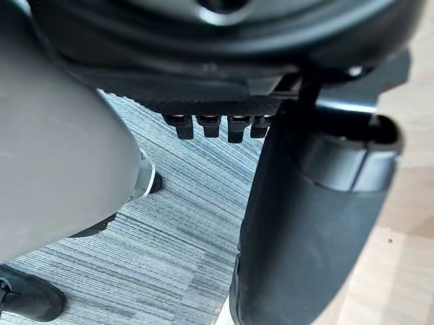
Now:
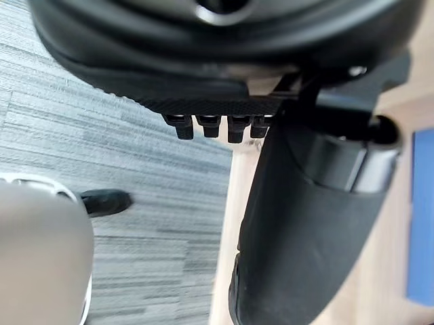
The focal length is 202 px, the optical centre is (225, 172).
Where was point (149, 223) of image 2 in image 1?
[172, 216]
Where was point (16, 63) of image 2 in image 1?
hidden
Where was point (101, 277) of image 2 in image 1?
[102, 259]
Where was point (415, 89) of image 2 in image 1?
out of view
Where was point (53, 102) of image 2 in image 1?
hidden
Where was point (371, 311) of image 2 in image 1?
out of view
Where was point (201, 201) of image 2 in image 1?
[233, 213]
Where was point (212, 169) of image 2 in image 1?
hidden
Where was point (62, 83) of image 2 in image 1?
hidden
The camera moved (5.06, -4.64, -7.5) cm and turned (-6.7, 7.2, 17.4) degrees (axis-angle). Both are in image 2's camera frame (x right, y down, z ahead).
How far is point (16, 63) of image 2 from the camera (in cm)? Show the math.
In image 1: hidden, so can't triangulate
Depth ≈ 45.0 cm
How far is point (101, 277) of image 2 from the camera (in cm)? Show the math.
In image 1: (102, 259)
Lens distortion: small
Without the rotation = (102, 259) rotated by (6.7, -7.2, -17.4) degrees = (103, 275)
Parallax in x = 103 − 101 = 2 px, too small to triangulate
Depth ≈ 50.8 cm
